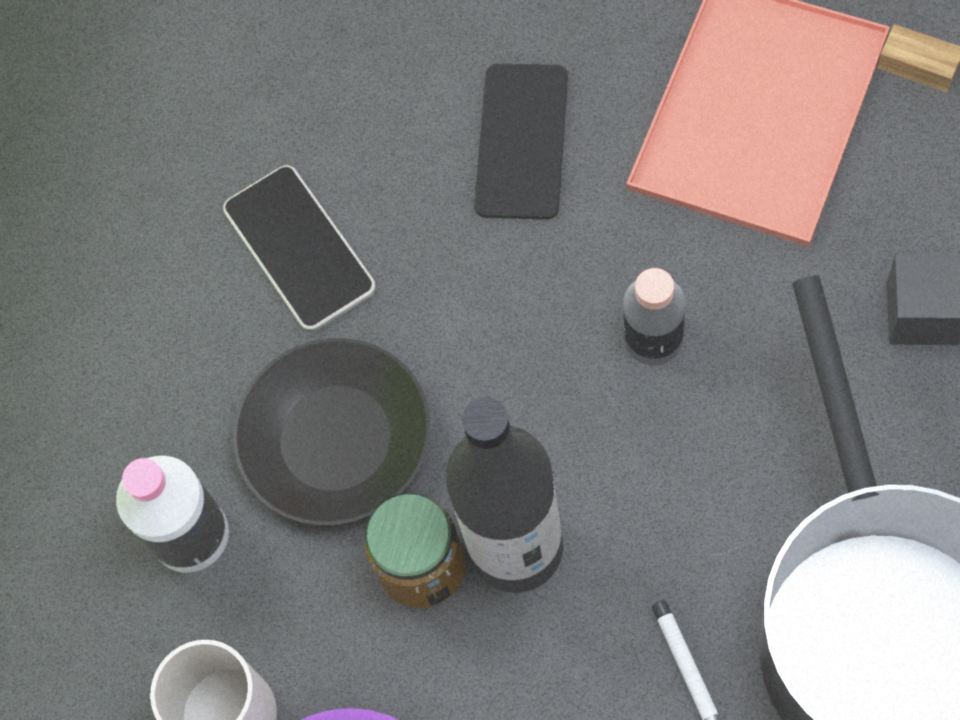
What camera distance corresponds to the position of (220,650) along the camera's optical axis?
4.350ft

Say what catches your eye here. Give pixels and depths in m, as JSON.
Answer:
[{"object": "plate", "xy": [331, 431], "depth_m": 1.463}]

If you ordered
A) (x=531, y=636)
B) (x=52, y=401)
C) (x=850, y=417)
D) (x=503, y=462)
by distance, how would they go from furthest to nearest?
1. (x=52, y=401)
2. (x=531, y=636)
3. (x=850, y=417)
4. (x=503, y=462)

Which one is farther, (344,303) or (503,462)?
(344,303)

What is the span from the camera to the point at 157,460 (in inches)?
53.00

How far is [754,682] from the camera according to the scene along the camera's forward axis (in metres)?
1.36

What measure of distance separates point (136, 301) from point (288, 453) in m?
0.20

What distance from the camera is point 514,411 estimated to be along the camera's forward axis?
145.9 centimetres

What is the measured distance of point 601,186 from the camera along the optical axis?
1.53 meters

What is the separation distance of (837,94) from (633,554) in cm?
45.8

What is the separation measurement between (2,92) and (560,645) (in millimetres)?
736

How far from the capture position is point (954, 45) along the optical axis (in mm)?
1528

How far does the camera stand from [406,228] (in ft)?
5.03

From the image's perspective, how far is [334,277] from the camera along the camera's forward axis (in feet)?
4.96

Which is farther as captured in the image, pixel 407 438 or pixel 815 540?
pixel 407 438

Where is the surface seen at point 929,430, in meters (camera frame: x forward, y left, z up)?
(1.422, -0.366, -0.057)

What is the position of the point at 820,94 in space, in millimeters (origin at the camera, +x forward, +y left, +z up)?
(1544, -301, 235)

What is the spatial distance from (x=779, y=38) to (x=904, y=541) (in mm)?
476
